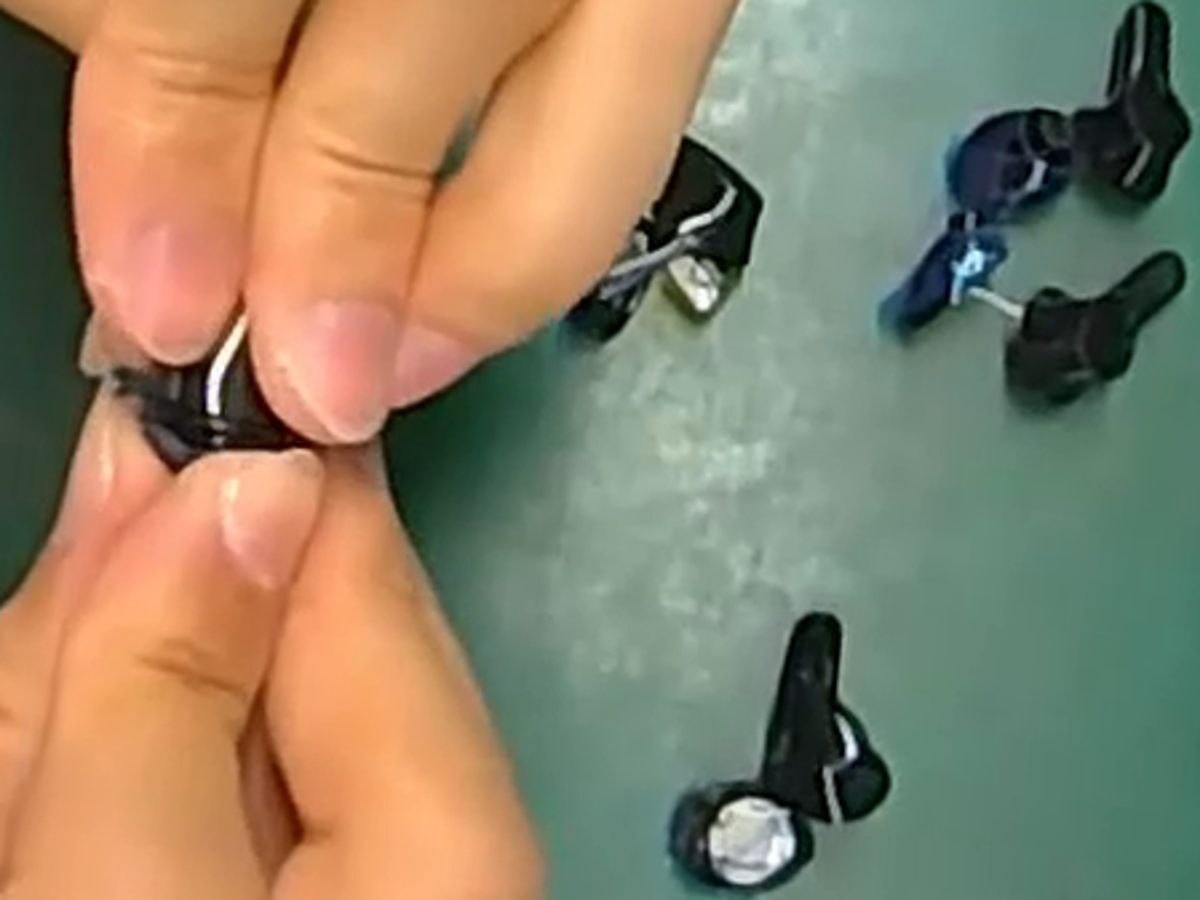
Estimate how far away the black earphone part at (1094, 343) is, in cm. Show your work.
Edge pixels: (1004, 341), (1186, 284)
Physical span: about 2.8 cm
Apparent span = sqrt((1186 - 1004)^2 + (341 - 284)^2) = 191 px
Focal length: about 2040 px
Distance = focal length * physical span / apparent span = 2040 * 2.8 / 191 = 29.9 cm
